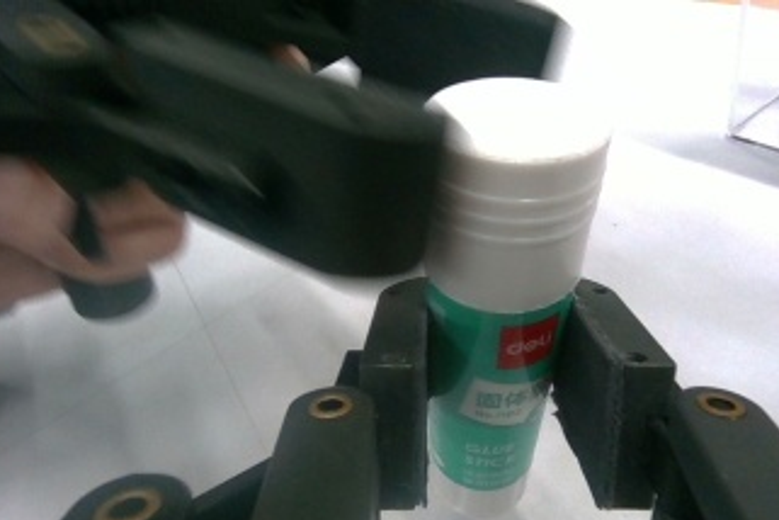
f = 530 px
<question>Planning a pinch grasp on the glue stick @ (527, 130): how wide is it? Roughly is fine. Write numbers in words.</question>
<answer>Two centimetres</answer>
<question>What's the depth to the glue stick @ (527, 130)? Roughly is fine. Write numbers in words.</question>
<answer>Seven centimetres</answer>
